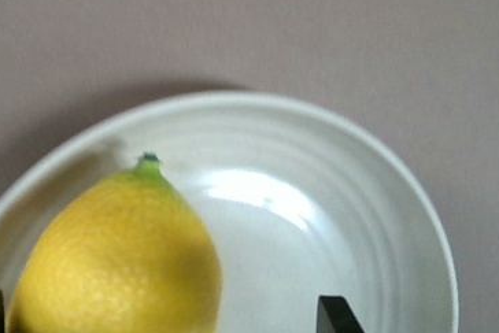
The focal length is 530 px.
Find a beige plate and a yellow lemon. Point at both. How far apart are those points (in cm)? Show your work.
Beige plate: at (328, 211), depth ≈ 20.2 cm
Yellow lemon: at (115, 304), depth ≈ 13.6 cm
Offset in the image plane ≈ 7.2 cm
Depth offset = 20.2 - 13.6 = 6.6 cm
Distance = sqrt(offset in the image plane^2 + depth offset^2) = sqrt(7.2^2 + 6.6^2) = 9.8 cm
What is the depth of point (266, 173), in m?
0.194
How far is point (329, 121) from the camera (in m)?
0.183
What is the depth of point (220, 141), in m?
0.186
